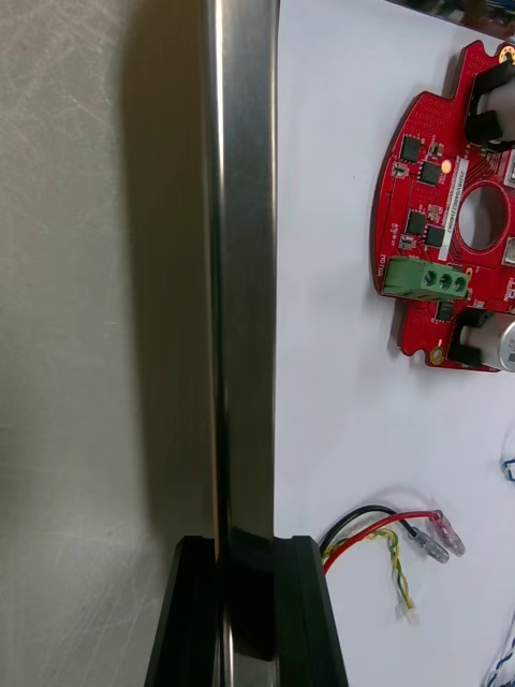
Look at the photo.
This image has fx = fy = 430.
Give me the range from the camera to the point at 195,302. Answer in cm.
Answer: 10.0 centimetres.
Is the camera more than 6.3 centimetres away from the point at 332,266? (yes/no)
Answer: Yes.
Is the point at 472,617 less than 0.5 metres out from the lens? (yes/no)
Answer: Yes.
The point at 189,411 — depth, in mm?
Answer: 106 millimetres.
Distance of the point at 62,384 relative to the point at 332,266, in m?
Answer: 0.074 metres.
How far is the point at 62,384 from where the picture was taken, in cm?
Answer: 9.0 centimetres.
